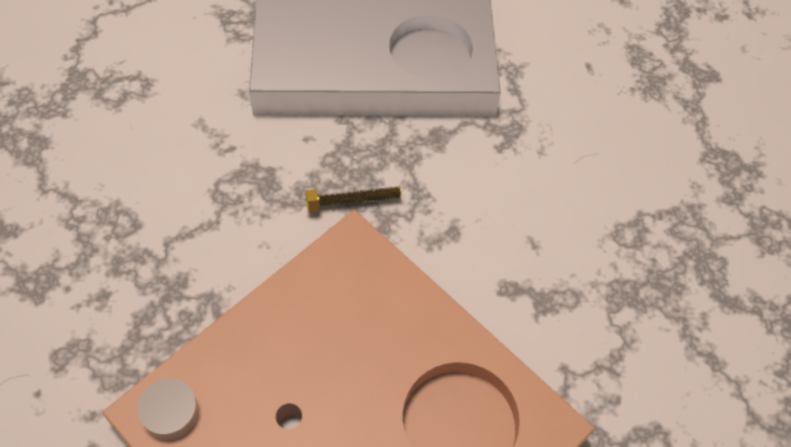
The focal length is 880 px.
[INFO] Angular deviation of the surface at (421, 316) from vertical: 90 deg
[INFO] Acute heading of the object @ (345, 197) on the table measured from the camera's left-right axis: 8 deg
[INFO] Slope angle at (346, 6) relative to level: 0 deg
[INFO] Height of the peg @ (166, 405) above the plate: 6 mm
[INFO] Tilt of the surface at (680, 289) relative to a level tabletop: 0 deg
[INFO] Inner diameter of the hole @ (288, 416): 8 mm
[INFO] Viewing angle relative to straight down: 30 deg
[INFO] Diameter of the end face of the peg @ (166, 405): 17 mm
